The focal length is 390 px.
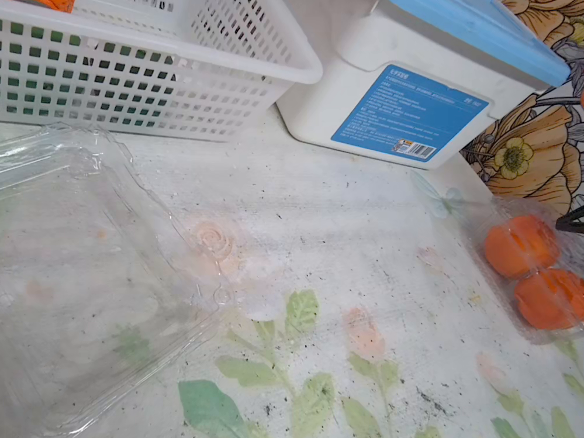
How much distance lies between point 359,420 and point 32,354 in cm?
22.3

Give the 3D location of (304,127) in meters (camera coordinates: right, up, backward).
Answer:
(0.010, 0.096, -0.470)

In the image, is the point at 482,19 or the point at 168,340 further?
the point at 482,19

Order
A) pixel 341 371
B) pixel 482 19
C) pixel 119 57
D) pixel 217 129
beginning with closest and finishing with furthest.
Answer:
pixel 119 57
pixel 341 371
pixel 217 129
pixel 482 19

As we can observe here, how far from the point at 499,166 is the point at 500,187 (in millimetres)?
35

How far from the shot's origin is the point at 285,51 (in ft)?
1.263

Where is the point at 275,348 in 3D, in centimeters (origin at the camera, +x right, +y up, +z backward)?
(-1.4, -8.9, -28.4)

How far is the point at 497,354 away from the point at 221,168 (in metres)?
0.336

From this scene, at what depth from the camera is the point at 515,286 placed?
515 mm

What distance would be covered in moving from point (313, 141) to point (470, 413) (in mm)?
306

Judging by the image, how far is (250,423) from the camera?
0.782 ft

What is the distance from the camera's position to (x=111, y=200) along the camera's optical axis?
0.282 metres

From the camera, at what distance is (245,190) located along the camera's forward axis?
1.226 ft

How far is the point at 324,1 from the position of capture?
425 mm

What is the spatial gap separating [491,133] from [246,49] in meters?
0.538

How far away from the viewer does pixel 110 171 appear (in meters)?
0.298

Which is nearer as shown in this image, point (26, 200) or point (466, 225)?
point (26, 200)

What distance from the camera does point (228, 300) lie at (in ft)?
0.941

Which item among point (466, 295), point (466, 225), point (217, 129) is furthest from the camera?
point (466, 225)

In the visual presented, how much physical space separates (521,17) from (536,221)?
0.393 m

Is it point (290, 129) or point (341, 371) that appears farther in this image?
point (290, 129)

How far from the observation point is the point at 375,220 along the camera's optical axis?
1.527 ft

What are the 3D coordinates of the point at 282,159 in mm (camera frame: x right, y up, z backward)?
(-14, 59, -440)
